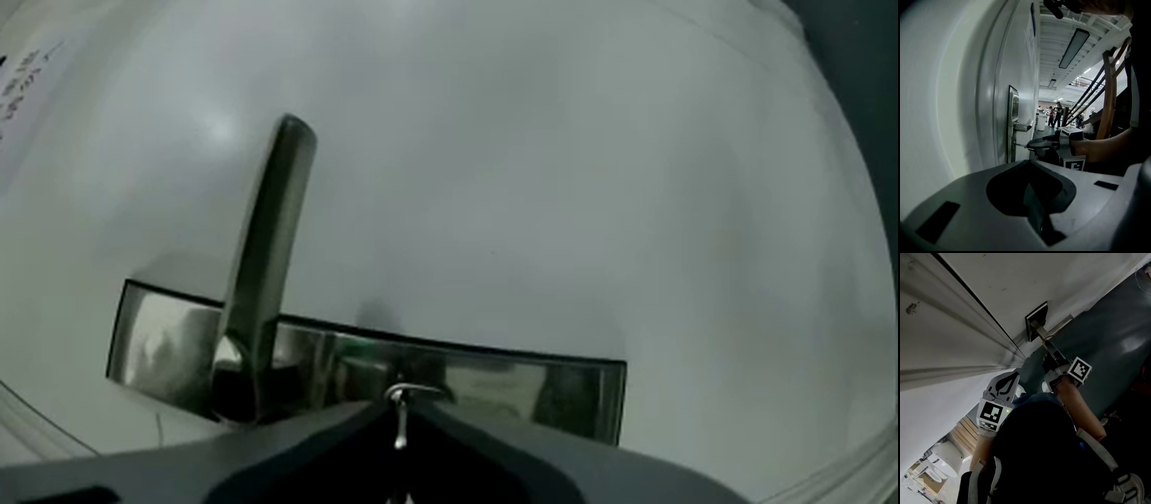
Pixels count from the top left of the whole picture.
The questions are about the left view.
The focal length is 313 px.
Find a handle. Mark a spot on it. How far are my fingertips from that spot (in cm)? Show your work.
Where the fingertips would meet: pixel (389, 401), depth ≈ 10.7 cm
Handle: pixel (269, 258), depth ≈ 12.0 cm
Forward = object depth - fingertip depth = 12.0 - 10.7 = 1.3 cm
Right of the fingertips ≈ -4.9 cm
Down from the fingertips ≈ -5.1 cm
Straight-line distance = √(forward² + right² + down²) = √(1.3² + (-4.9)² + (-5.1)²) = 7.2 cm
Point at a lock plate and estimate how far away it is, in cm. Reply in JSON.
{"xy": [365, 361], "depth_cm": 16.3}
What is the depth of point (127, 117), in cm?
21.2
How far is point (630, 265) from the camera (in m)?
0.187
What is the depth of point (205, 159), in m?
0.201
